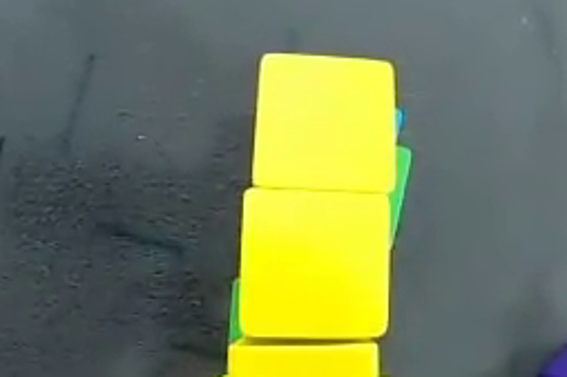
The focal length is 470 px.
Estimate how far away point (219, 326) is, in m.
0.179
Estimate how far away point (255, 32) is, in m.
0.197
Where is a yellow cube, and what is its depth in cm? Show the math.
Pixel: (322, 108)
Endpoints: (257, 120), (393, 126)
Apparent size = sqrt((393 - 257)^2 + (126 - 120)^2) = 136 px
True size ≈ 3.0 cm
Distance = focal length * true size / apparent size = 470 * 3.0 / 136 = 10.4 cm
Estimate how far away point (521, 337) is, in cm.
19.0
